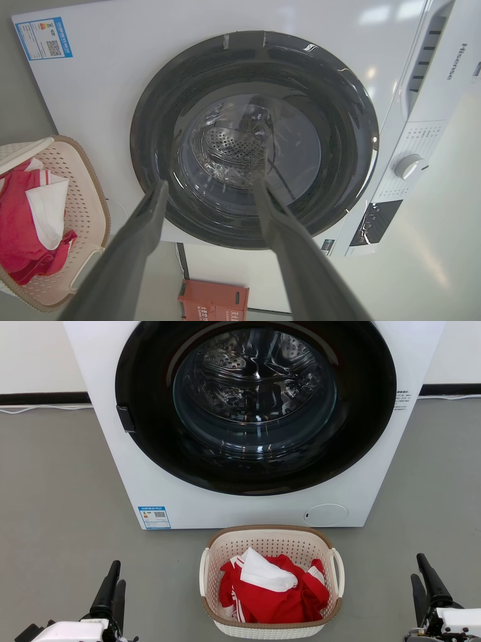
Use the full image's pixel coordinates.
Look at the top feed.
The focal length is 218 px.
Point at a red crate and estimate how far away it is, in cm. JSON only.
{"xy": [215, 303], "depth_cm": 141.1}
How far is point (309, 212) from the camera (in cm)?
49.7
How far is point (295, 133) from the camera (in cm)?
46.5
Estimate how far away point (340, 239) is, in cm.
57.5
